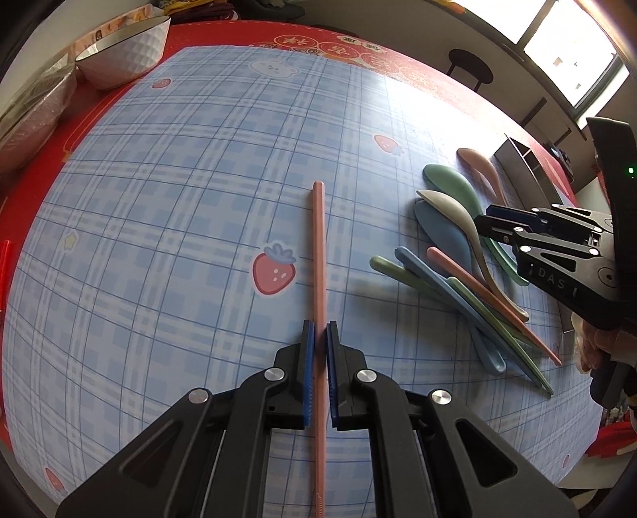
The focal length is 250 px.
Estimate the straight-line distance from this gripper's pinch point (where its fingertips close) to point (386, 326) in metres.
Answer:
0.043

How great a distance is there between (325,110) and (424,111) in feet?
0.491

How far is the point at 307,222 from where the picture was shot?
152 mm

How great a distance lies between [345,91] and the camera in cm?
22.4

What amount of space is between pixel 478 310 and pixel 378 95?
26.0cm

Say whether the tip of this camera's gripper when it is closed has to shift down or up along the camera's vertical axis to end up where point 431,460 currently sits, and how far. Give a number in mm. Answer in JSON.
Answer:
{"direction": "down", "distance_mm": 19}

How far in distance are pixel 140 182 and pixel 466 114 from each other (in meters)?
0.450

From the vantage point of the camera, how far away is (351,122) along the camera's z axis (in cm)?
20.2

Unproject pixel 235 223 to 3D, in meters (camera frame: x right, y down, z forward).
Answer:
(-0.049, -0.025, 0.142)

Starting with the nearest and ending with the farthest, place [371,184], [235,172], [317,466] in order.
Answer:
[317,466]
[235,172]
[371,184]

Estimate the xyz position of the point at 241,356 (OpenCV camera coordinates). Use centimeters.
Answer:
(-3.9, 4.7, 11.7)

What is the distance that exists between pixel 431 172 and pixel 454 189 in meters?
0.026

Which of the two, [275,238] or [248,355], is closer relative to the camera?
[248,355]

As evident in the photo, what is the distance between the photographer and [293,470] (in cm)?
9.8

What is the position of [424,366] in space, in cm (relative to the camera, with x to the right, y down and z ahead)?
(6.8, 6.4, 13.4)

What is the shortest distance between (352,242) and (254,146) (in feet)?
0.342

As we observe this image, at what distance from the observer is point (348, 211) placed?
0.162 meters

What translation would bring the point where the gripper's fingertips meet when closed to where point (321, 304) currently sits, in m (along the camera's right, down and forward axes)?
(0.003, -0.014, 0.000)

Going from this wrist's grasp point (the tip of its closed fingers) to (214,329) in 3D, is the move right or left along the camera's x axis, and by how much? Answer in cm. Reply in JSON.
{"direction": "left", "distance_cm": 5.4}

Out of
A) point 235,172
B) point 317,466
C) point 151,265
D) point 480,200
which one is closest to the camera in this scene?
point 317,466

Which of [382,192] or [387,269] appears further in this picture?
[382,192]

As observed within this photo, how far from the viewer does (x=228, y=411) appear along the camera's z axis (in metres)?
0.061

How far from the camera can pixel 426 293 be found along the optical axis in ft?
0.476

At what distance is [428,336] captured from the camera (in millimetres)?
142

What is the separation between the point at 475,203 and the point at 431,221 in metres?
0.064

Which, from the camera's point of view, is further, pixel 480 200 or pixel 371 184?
pixel 480 200

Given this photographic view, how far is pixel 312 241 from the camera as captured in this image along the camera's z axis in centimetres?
14.8
